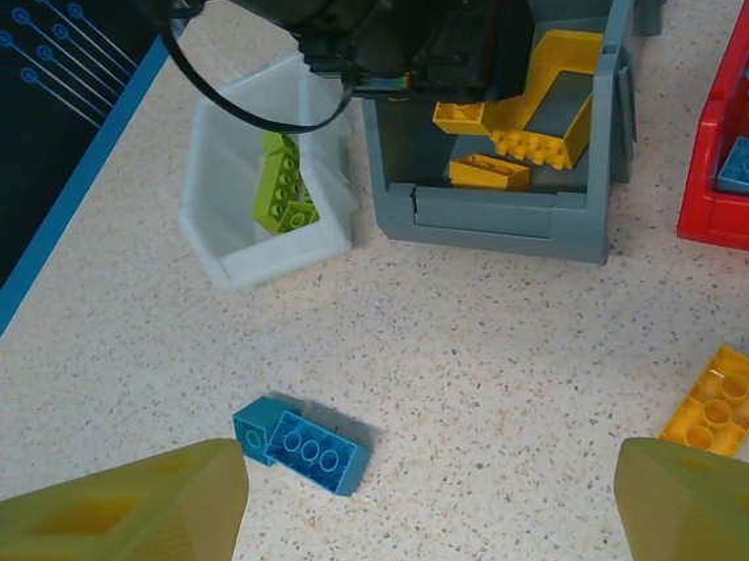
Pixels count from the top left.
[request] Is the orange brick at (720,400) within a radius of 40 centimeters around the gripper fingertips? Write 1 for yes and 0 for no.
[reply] 1
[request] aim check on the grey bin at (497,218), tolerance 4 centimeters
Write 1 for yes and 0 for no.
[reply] 0
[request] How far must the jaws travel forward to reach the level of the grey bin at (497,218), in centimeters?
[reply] about 22.9 centimeters
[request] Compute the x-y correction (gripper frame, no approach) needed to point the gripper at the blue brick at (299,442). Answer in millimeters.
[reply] 81 millimeters left; 173 millimeters down
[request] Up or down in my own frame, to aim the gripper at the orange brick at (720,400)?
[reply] down
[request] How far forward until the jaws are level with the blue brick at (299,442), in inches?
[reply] about 7.1 inches
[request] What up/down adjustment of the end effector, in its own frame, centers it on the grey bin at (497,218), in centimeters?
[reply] 3.6 centimeters down
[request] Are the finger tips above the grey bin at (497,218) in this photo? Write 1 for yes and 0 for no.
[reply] 0
